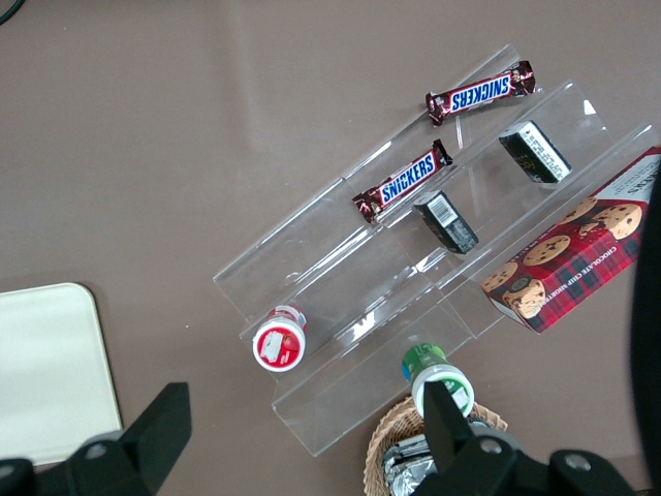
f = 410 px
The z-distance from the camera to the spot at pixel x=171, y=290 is 58 centimetres.
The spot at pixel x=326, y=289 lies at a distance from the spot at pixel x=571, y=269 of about 32 centimetres.
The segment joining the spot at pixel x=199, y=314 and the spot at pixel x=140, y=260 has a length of 11 centimetres.
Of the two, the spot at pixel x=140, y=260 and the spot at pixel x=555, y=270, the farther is the spot at pixel x=140, y=260.
